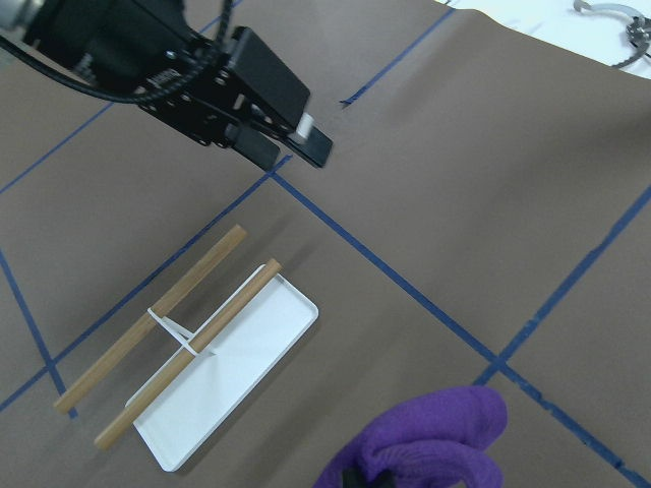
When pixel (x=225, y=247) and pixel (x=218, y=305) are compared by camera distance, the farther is pixel (x=218, y=305).
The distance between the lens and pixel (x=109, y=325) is 64.2cm.
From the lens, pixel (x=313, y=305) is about 56.7cm away.
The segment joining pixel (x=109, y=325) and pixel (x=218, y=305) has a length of 16.3cm.
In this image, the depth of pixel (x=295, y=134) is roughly 34.8cm.
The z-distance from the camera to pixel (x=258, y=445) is 50.5cm.
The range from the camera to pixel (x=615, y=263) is 49.2cm.
